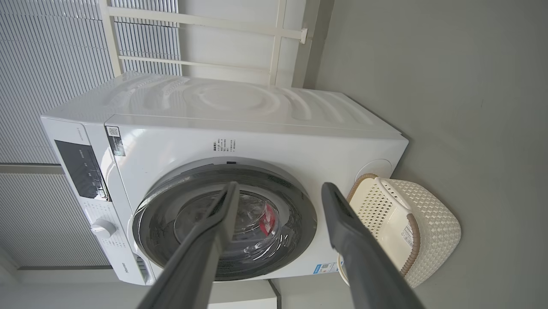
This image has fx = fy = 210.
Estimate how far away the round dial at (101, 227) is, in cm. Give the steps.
True span ≈ 5.3 cm
Opposite edges: (95, 221), (110, 236)
Span in pixels = √((110 − 95)² + (236 − 221)²) = 21 px
Depth = focal length × true span ÷ span in pixels = 210 × 5.3 ÷ 21 = 53.0 cm
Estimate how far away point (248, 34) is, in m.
1.073
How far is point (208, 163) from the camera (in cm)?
44.0
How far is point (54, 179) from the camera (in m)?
1.203
